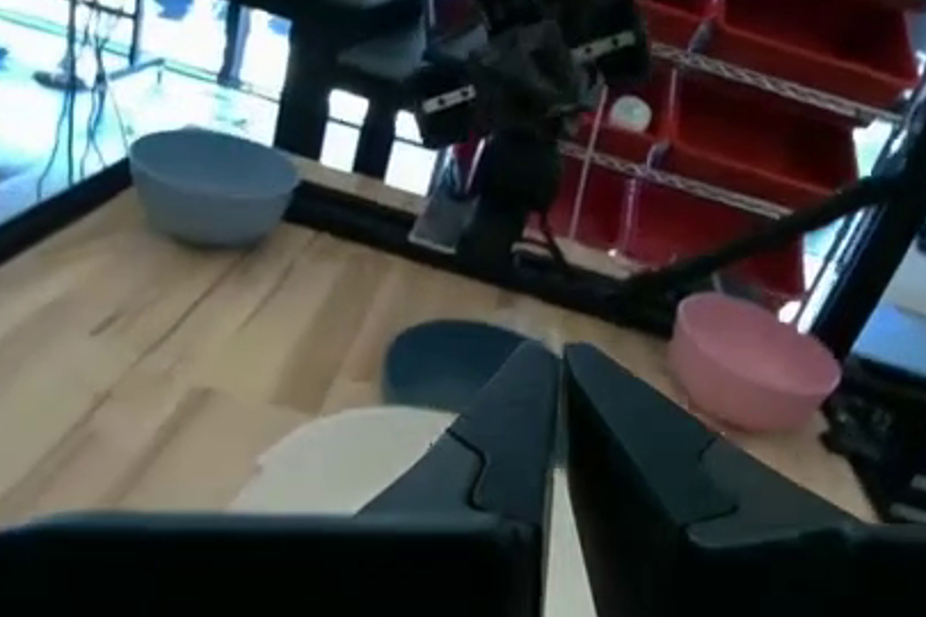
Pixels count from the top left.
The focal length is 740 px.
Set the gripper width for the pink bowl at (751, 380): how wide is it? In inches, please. 5.1 in
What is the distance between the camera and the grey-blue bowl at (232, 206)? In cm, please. 64.0 cm
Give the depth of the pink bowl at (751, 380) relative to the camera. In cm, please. 61.6 cm
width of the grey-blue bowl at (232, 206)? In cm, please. 13.0 cm
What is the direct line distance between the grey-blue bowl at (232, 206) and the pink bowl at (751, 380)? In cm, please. 46.5 cm
